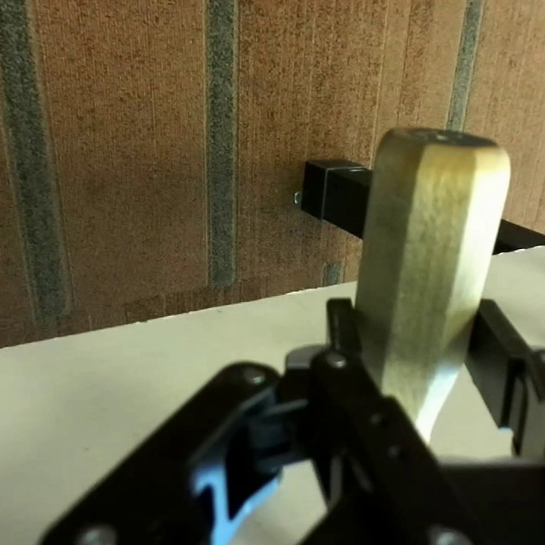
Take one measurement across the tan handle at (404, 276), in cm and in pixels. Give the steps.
Real size ≈ 3.3 cm
Opposite edges: (360, 266), (480, 294)
Size in the image = √((480 − 360)² + (294 − 266)²) = 123 px
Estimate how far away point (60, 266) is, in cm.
92.3
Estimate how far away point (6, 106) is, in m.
0.802
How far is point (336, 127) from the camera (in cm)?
114.1
